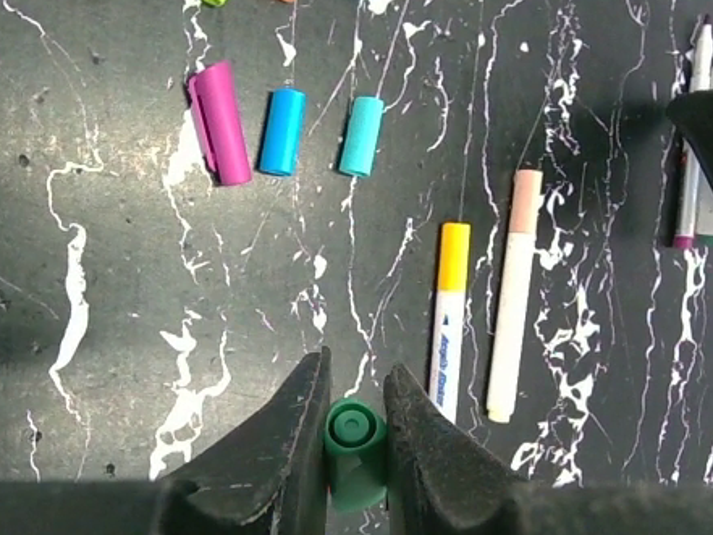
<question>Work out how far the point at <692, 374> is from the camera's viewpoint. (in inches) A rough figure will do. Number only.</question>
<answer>16</answer>
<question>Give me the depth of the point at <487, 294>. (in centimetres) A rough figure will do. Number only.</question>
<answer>30</answer>
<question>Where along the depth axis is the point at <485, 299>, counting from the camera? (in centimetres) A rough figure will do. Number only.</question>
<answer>30</answer>
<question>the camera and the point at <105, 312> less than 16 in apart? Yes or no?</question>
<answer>Yes</answer>
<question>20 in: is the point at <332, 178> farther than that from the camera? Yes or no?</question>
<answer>No</answer>
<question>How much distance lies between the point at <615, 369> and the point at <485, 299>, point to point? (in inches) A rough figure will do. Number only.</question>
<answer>4</answer>
